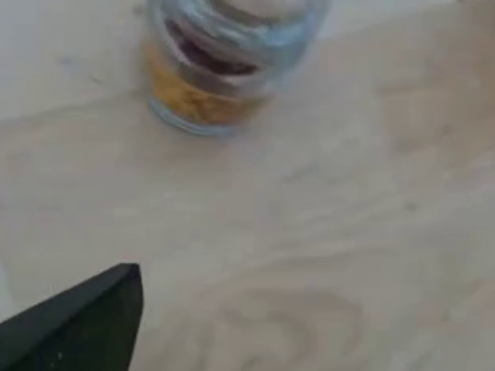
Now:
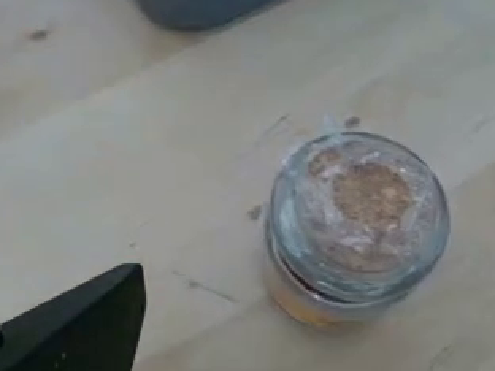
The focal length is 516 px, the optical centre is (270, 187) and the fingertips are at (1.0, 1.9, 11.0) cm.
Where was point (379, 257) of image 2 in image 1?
[263, 3]
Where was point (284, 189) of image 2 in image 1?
out of view
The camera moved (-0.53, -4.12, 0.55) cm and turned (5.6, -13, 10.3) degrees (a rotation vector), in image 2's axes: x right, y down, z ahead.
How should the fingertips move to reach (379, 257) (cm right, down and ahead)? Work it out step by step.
Match in image 1: (263, 3)
Lens distortion: small
With the camera's turn undone = (263, 3) rotated by (-5.6, 13, -10.3) degrees = (351, 49)
Disparity in y = 49 - 257 = -208 px
Pixels from centre = 49 - 187 = -138 px
Depth = (focal length * move down - pixels from centre * move ahead) / disparity = (516 * (-4.12) - (-138) * 0.55) / (-208) = (-2125.92 - (-75.9)) / (-208) = -2050.02 / (-208) = 9.9 cm
Right of the camera = (x - centre x) * depth / focal length = (379 - 270) * 9.9 / 516 = 2.1 cm
Down from the camera = (y - centre y) * depth / focal length = (257 - 187) * 9.9 / 516 = 1.3 cm
Offset = (right, down, depth) - fingertips = (2.1, 1.3, 9.9) - (1.0, 1.9, 11.0) = (1.1, -0.6, -1.1) cm
Is that point where the fingertips would close? yes
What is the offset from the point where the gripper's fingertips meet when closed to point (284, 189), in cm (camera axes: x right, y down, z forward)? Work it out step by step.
Match in image 1: out of view, so can't triangulate
Depth: about 10.7 cm
Right of the camera = (x - centre x) * depth / focal length = (284 - 270) * 10.7 / 516 = 0.3 cm
Down from the camera = (y - centre y) * depth / focal length = (189 - 187) * 10.7 / 516 = 0.0 cm
Offset = (right, down, depth) - fingertips = (0.3, 0.0, 10.7) - (1.0, 1.9, 11.0) = (-0.7, -1.9, -0.3) cm
Is that point where the fingertips would close? no
